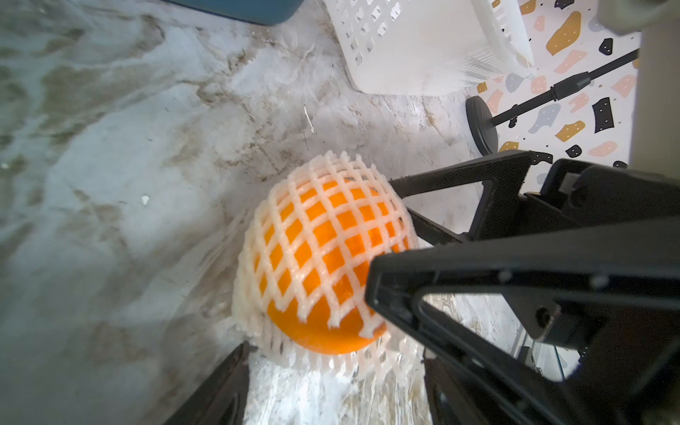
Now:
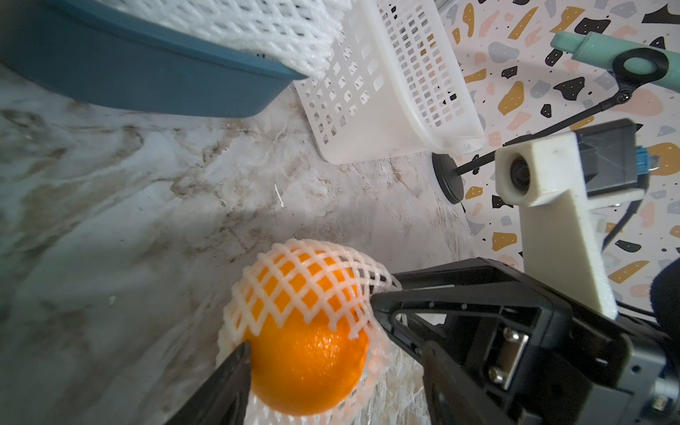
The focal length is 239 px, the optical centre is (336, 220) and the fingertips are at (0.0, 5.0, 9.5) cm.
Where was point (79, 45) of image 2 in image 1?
out of view
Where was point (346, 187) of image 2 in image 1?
[377, 123]
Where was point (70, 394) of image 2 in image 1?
[112, 286]
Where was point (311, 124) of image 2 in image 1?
[342, 45]
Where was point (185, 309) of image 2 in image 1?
[219, 221]
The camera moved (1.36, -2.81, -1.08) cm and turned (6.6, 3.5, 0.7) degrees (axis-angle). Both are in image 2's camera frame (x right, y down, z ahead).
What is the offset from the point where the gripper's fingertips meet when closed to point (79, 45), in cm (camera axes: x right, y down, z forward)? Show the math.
In image 1: out of view, so can't triangulate
Depth ≈ 8.2 cm
Right of the camera ≈ -8.8 cm
Down from the camera ≈ -5.6 cm
From the fingertips = (right, down, depth) − fingertips = (-8.8, -5.6, 8.2) − (0.0, 5.0, 9.5) = (-8.8, -10.6, -1.3) cm
Would closing now pinch that exact spot? no
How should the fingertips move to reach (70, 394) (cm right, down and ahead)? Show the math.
In image 1: (112, 286)
Lens distortion: small, but non-square pixels can throw off triangulation
Depth ≈ 8.8 cm
Right of the camera ≈ -9.9 cm
Down from the camera ≈ 6.0 cm
From the fingertips = (right, down, depth) − fingertips = (-9.9, 6.0, 8.8) − (0.0, 5.0, 9.5) = (-9.9, 1.0, -0.7) cm
Would closing now pinch that exact spot? no
